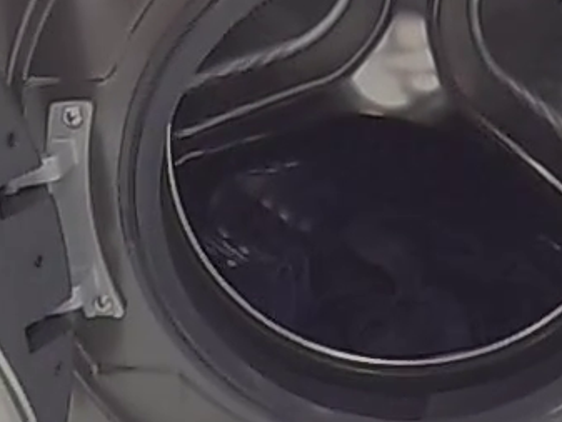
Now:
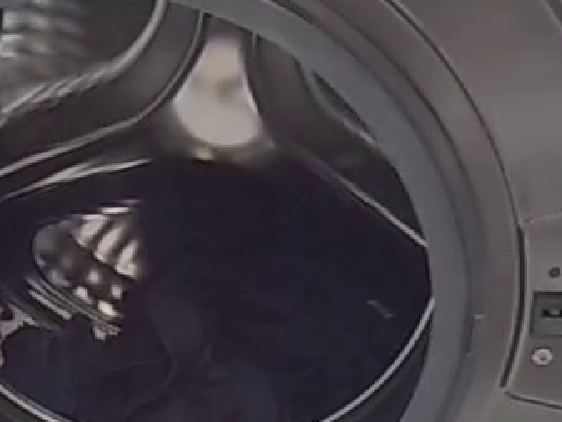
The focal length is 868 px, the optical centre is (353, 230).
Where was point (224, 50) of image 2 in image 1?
[411, 22]
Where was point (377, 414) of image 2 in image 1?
out of view
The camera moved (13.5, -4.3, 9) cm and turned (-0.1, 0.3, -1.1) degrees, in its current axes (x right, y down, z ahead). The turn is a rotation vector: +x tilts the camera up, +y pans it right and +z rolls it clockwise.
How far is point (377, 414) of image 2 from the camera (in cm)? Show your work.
In image 1: out of view, so can't triangulate
Estimated depth ≈ 45.6 cm
